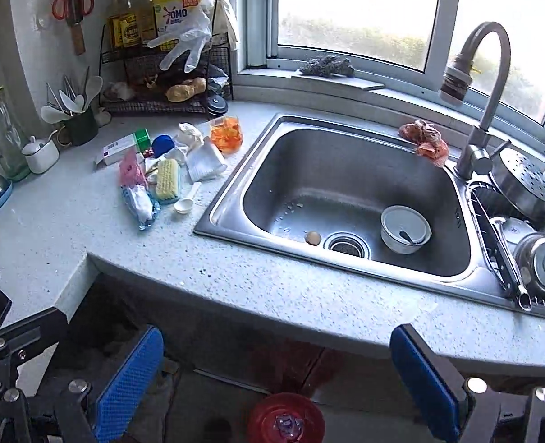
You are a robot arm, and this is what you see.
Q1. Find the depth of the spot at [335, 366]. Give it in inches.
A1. 16.9 inches

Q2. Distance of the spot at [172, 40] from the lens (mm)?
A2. 477 millimeters

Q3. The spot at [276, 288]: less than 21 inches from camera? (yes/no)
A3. yes

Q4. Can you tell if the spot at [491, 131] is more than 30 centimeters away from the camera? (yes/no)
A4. yes

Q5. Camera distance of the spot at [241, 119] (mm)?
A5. 604 millimeters

